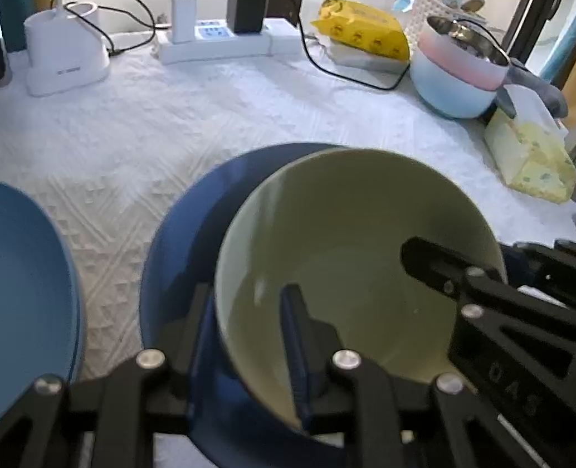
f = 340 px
> Give an estimate of the distance between the point at (316, 400) and the point at (205, 170). Give it in m.
0.215
> Which sits closer to the camera, the point at (17, 275) or the point at (474, 35), in this frame?
point at (17, 275)
> How far into the scene is the point at (346, 141), counting from the camera? Give it in m.
0.314
> Camera-to-point at (385, 259) range? Give it in m.
0.165
> Under 0.23m from the camera, the point at (279, 268)? Yes or no?
yes
